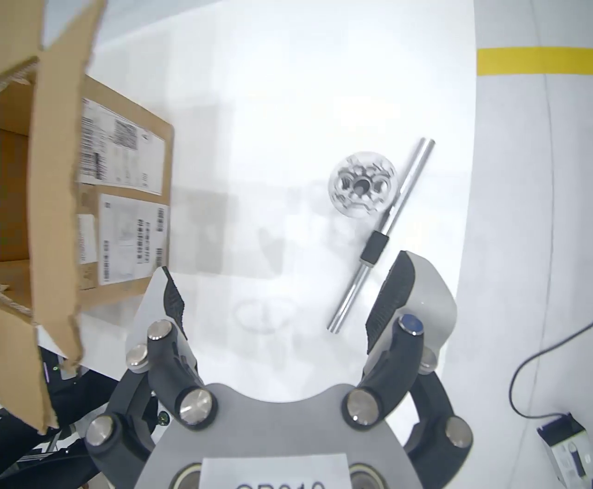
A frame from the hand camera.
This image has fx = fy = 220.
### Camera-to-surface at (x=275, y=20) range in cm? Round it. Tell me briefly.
Roughly 27 cm from the viewpoint.

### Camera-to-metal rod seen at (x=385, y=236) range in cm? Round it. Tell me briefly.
Roughly 23 cm from the viewpoint.

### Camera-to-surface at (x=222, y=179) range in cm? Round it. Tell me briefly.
Roughly 31 cm from the viewpoint.

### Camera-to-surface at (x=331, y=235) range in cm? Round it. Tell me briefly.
Roughly 27 cm from the viewpoint.

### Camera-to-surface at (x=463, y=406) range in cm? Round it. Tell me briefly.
Roughly 69 cm from the viewpoint.

